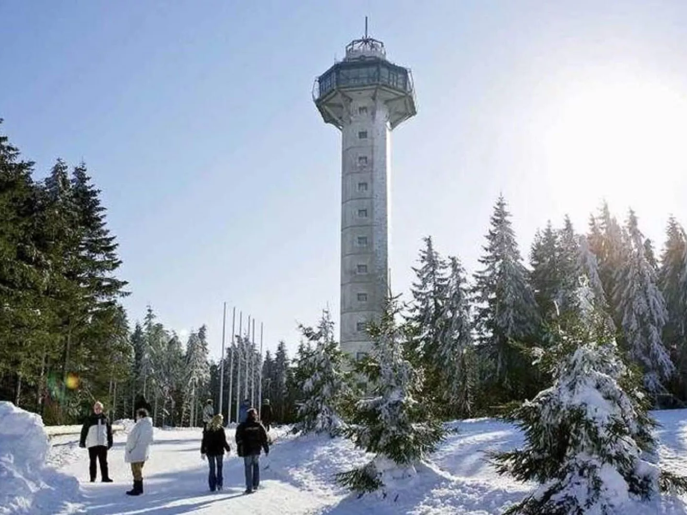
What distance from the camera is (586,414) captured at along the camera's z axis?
390 inches

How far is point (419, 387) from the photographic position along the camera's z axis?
15.1m

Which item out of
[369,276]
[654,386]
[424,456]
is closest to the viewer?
[424,456]

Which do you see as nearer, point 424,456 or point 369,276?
point 424,456

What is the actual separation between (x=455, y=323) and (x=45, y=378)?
76.3 feet

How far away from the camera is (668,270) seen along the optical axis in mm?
44268

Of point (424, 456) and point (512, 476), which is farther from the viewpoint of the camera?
point (424, 456)

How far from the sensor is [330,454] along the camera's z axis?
2155 centimetres

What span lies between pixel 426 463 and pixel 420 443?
713 mm

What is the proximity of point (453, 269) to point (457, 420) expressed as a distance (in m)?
10.2

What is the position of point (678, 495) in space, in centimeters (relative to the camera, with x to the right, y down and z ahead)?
(533, 378, 1015)

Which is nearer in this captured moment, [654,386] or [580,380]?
[580,380]

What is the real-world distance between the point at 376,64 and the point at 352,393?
1725 inches

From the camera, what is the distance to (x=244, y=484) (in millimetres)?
16422

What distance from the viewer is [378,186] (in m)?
57.2

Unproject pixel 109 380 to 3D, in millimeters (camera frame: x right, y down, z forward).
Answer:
(-15041, 7924, 41337)

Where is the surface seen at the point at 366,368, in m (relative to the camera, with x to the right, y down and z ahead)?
(0.56, 2.73, 15.78)

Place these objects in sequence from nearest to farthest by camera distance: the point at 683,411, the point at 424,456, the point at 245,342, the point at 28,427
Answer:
the point at 28,427, the point at 424,456, the point at 683,411, the point at 245,342

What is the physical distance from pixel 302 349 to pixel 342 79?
40216mm

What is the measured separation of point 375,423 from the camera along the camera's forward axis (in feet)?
47.6

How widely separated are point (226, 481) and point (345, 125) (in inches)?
1879

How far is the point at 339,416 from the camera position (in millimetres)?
25067

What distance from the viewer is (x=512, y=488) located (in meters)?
12.7
